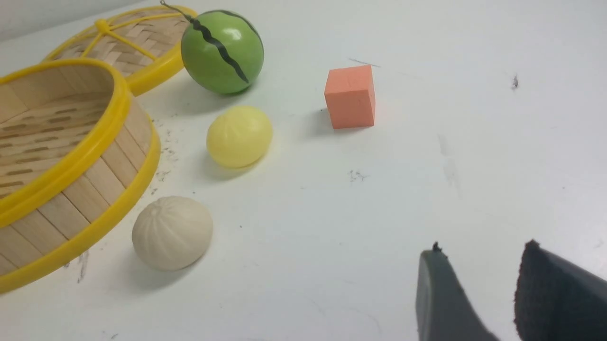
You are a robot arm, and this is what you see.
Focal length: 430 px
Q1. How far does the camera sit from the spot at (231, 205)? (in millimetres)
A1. ~321 millimetres

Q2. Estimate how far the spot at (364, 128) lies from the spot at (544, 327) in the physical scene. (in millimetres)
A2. ~257 millimetres

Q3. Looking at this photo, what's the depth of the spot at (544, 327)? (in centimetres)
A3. ~9.5 centimetres

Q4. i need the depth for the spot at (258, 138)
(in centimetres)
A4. ~33.4 centimetres

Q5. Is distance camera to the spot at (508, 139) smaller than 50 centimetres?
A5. yes

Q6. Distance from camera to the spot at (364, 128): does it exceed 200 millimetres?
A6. yes

